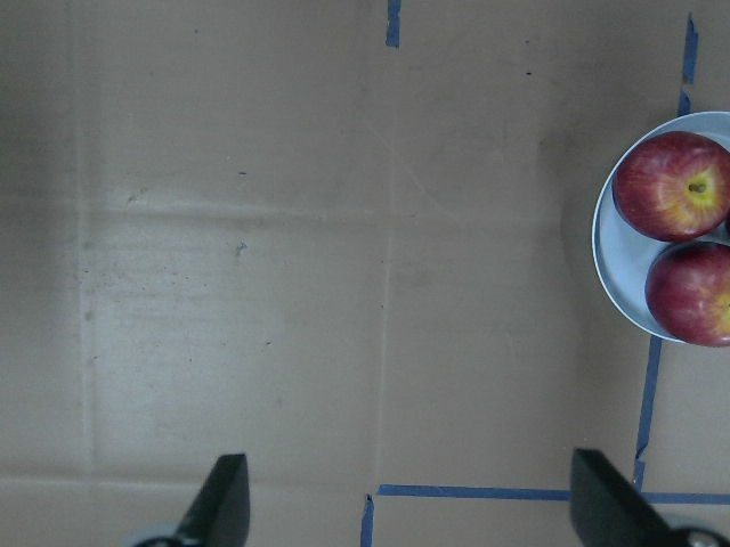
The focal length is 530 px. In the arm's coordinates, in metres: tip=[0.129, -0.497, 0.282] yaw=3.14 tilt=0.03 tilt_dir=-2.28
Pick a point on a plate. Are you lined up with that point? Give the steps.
Plate: pixel (624, 253)
Where the gripper would land: (377, 317)
Gap right in the picture ≈ 0.201 m
Gap up in the picture ≈ 0.049 m
Picture right, in the arm's axes = (cos(yaw), sin(yaw)) = (cos(3.14), sin(3.14)) = (-1.000, 0.002)
Picture up, in the arm's axes = (-sin(yaw), cos(yaw)) = (-0.002, -1.000)
Move = gap right · picture right + gap up · picture up = 0.201 · (-1.000, 0.002) + 0.049 · (-0.002, -1.000) = (-0.201, -0.049) m
Goal = tip + move = (0.129, -0.497) + (-0.201, -0.049) = (-0.072, -0.546) m
Length of the move = √((-0.201)² + (-0.049)²) = 0.207 m
Lined up (within 0.02 m)? 0.207 ≥ 0.02, so no
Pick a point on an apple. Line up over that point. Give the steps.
Apple: pixel (673, 181)
Where the gripper would land: (377, 317)
Gap right in the picture ≈ 0.202 m
Gap up in the picture ≈ 0.101 m
Picture right, in the arm's axes = (cos(yaw), sin(yaw)) = (cos(3.14), sin(3.14)) = (-1.000, 0.002)
Picture up, in the arm's axes = (-sin(yaw), cos(yaw)) = (-0.002, -1.000)
Move = gap right · picture right + gap up · picture up = 0.202 · (-1.000, 0.002) + 0.101 · (-0.002, -1.000) = (-0.202, -0.101) m
Goal = tip + move = (0.129, -0.497) + (-0.202, -0.101) = (-0.073, -0.598) m
Length of the move = √((-0.202)² + (-0.101)²) = 0.226 m
Lined up before moving (within 0.02 m)? 0.226 ≥ 0.02, so no
